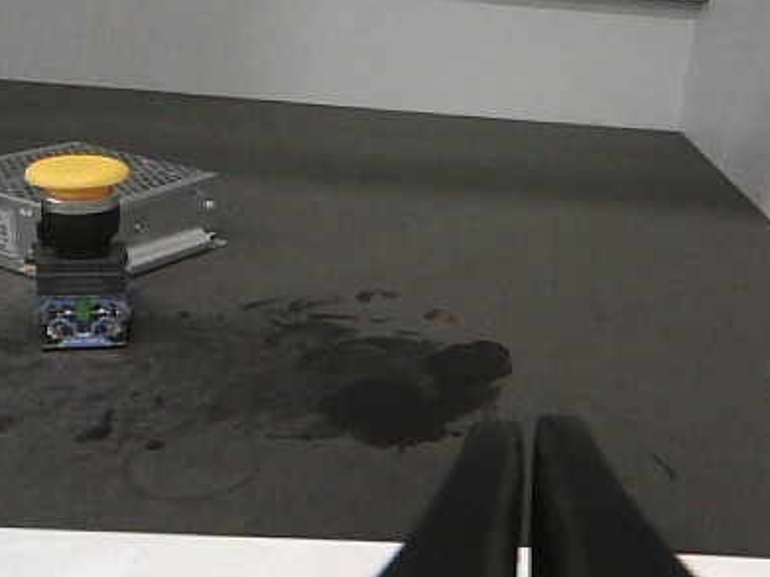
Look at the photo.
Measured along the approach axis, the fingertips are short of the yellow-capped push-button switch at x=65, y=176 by 27 cm.
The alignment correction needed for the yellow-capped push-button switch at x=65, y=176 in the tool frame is 18 cm left and 4 cm down.
